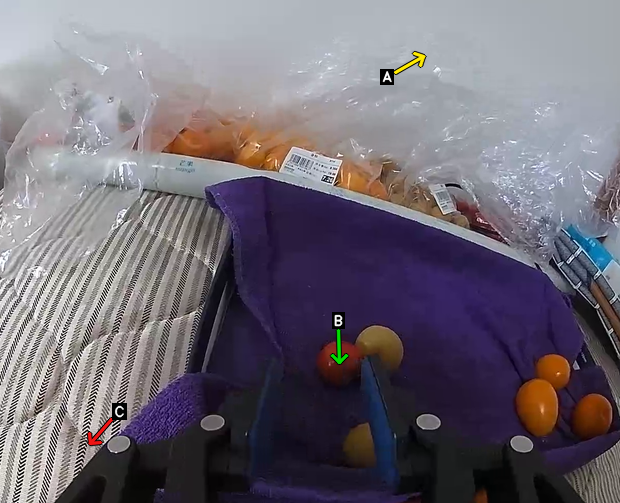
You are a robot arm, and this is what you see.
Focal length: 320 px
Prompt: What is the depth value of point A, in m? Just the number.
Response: 0.324

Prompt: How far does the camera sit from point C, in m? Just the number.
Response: 0.096

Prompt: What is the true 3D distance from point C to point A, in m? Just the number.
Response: 0.467

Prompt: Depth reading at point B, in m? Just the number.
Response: 0.148

